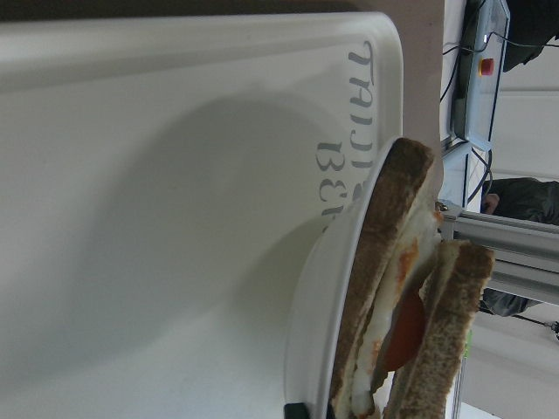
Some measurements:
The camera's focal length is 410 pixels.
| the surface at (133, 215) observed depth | 13.9cm |
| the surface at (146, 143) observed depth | 13.8cm |
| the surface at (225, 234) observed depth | 17.6cm |
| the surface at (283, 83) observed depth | 19.0cm |
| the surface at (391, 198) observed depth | 13.1cm |
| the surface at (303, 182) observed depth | 21.6cm |
